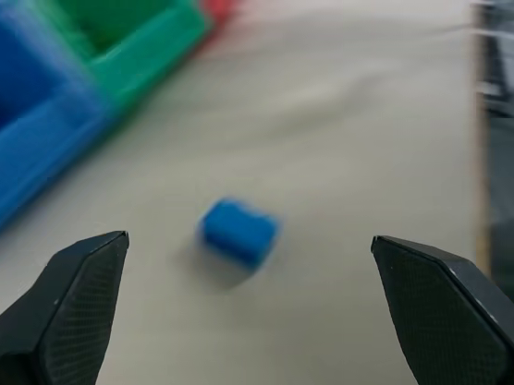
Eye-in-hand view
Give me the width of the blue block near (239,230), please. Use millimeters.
34 millimeters
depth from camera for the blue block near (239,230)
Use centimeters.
16.5 centimeters
